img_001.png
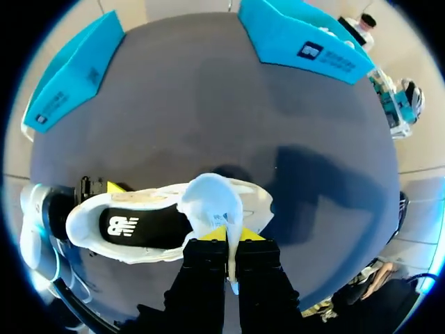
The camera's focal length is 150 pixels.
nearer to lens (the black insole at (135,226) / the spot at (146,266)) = black insole at (135,226)
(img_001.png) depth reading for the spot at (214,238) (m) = 0.095
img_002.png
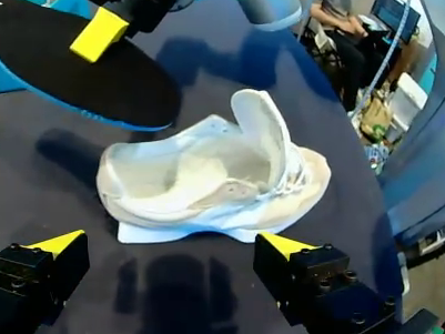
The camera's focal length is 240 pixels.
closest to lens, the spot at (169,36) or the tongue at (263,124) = tongue at (263,124)
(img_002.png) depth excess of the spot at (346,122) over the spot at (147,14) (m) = 0.259
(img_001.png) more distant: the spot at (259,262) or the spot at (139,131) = spot at (139,131)
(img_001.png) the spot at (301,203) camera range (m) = 0.243
